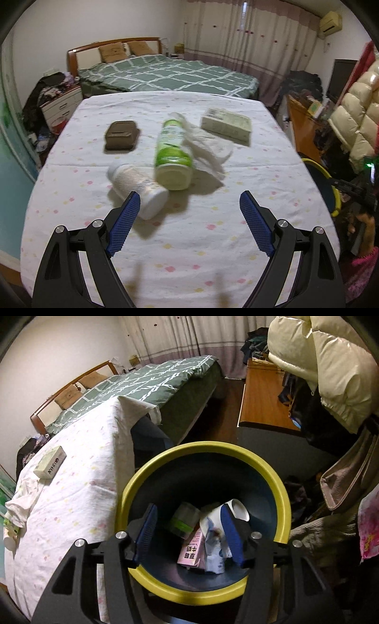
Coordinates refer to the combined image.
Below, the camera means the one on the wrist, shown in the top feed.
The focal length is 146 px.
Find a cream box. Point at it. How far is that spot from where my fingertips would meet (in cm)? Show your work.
Where the fingertips would meet: pixel (188, 194), depth ≈ 13.1 cm
Cream box: pixel (226, 125), depth ≈ 30.7 cm
Forward = object depth − fingertip depth = 30.7 − 13.1 = 17.6 cm
Right of the fingertips ≈ 8.3 cm
Down from the fingertips ≈ -10.2 cm
Total distance = √(forward² + right² + down²) = √(17.6² + 8.3² + (-10.2)²) = 22.0 cm
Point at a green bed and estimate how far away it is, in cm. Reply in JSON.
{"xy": [165, 73], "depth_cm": 138.1}
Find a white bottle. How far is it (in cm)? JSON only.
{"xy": [134, 187], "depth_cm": 15.7}
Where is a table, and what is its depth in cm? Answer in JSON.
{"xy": [189, 248], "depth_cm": 15.1}
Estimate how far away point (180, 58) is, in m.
2.824
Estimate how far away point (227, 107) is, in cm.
42.2
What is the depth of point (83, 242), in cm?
5.6
